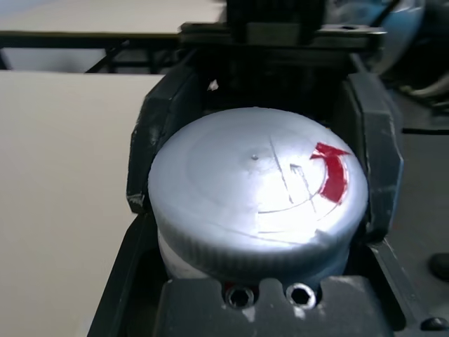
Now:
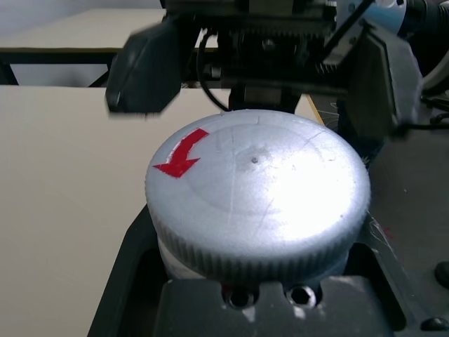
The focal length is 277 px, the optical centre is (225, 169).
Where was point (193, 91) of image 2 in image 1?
hidden
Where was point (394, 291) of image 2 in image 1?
on the gripper
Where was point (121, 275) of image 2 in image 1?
on the gripper
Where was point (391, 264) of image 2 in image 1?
on the gripper
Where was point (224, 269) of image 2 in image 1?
on the gripper
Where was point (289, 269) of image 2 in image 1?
on the gripper
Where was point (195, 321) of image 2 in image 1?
on the gripper
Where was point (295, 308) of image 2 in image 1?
on the gripper
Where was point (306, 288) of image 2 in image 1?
on the gripper
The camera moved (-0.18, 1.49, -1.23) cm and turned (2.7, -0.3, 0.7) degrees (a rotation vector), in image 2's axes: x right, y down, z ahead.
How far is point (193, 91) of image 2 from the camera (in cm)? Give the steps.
In image 1: hidden, so can't triangulate
Depth by eye ~ 65.6 cm
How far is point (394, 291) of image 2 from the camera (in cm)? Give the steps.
In image 1: it moves with the camera, so can't triangulate
Depth by eye ~ 6.5 cm
